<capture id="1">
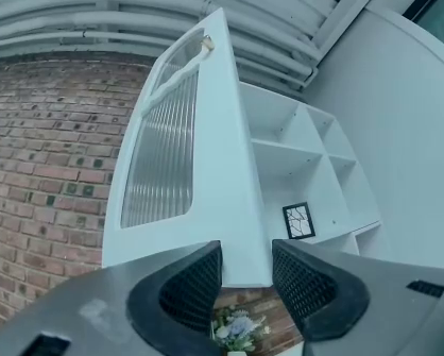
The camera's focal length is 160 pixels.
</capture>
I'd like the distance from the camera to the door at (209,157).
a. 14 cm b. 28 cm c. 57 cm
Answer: a.
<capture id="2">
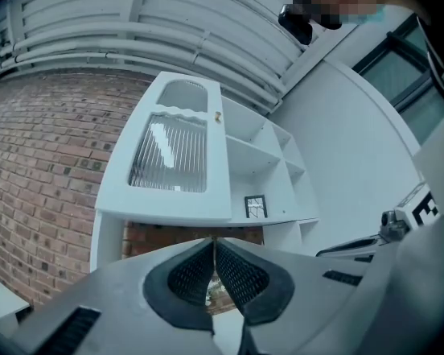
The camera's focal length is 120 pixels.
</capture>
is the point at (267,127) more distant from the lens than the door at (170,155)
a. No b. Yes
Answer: b.
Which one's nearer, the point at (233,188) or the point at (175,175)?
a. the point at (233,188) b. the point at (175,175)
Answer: b.
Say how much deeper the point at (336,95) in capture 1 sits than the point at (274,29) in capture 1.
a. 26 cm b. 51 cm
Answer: a.
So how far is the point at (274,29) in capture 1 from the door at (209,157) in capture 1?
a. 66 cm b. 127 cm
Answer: b.
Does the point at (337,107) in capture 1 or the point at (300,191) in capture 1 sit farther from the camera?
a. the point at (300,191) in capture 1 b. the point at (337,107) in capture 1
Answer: b.
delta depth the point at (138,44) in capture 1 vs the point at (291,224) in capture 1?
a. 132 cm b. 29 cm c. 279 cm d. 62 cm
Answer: b.
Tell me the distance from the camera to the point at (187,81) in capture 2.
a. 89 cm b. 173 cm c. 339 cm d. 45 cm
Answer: d.
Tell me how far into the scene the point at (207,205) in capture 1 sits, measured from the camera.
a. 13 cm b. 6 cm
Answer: a.
